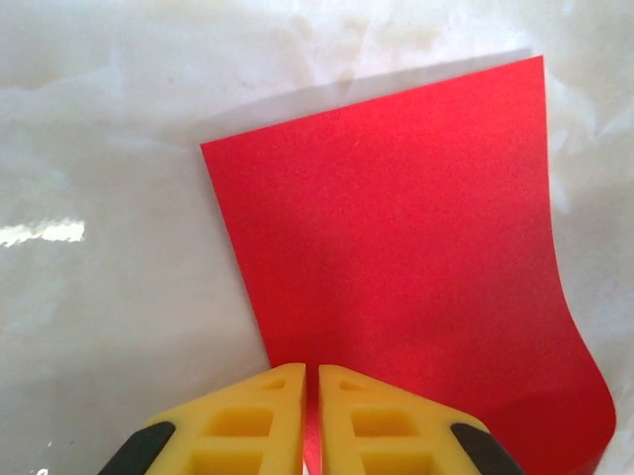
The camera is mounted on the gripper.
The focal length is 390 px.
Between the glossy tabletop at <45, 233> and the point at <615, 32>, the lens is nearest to the glossy tabletop at <45, 233>.
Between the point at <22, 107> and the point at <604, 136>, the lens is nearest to the point at <22, 107>.
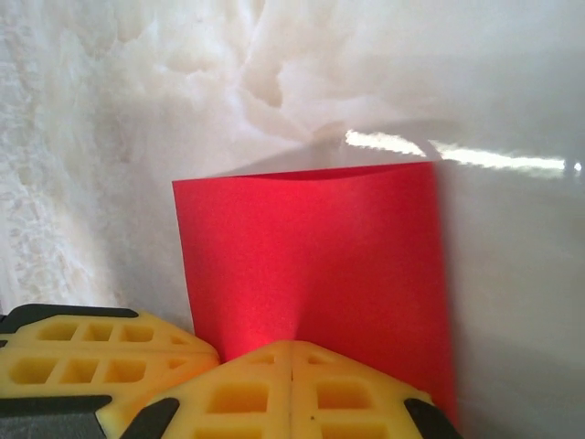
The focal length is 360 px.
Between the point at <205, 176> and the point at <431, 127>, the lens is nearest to the point at <431, 127>.
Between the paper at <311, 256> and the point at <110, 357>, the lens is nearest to the paper at <311, 256>.
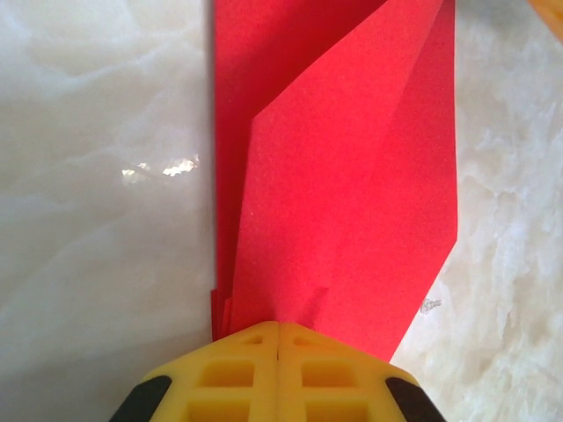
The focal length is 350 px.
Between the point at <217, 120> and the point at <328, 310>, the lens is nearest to the point at <217, 120>.
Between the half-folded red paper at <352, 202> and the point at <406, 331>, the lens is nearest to the half-folded red paper at <352, 202>.
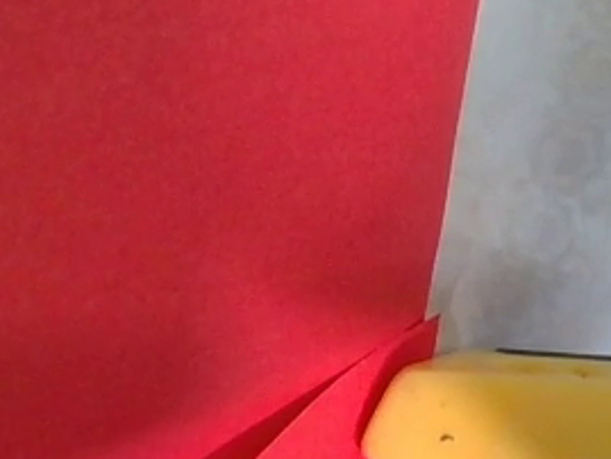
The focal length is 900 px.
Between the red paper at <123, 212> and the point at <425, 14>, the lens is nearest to the red paper at <123, 212>.
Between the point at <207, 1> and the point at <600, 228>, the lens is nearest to the point at <207, 1>.
